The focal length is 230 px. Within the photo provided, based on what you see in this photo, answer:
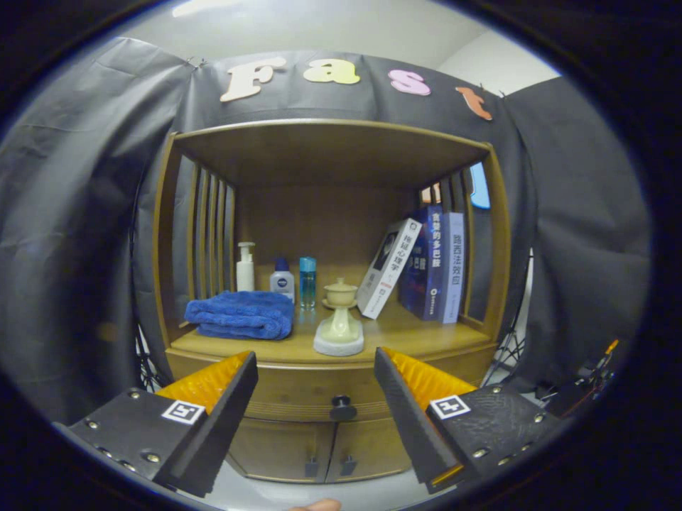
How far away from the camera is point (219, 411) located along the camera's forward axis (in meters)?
0.063

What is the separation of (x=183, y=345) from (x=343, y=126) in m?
0.464

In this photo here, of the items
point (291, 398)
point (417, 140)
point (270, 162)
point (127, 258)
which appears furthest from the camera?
point (127, 258)

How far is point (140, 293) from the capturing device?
546mm

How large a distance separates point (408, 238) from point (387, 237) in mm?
131

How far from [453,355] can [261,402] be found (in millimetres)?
300

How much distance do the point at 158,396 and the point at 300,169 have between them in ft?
1.714

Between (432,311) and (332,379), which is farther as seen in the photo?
(432,311)

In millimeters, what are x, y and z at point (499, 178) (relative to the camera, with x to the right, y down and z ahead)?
(283, -157, 320)

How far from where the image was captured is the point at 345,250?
64.2cm

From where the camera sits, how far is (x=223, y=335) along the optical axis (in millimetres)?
326

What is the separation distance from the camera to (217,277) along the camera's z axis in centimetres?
49.8

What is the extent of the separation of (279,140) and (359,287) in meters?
0.453

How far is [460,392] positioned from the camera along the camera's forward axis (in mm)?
79

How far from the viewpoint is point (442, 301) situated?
43.6 centimetres

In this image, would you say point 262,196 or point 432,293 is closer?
point 432,293

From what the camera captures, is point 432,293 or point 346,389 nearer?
point 346,389

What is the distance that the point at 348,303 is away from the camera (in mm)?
537

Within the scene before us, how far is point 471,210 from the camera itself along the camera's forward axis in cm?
41.5

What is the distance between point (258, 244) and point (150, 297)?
17.00 inches

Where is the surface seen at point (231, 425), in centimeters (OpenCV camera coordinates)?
(-4.6, 8.8, 6.8)

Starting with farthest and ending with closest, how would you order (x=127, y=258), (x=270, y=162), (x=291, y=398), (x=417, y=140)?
(x=127, y=258) → (x=270, y=162) → (x=417, y=140) → (x=291, y=398)

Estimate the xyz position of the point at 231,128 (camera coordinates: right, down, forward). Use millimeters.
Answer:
(-162, -231, 282)
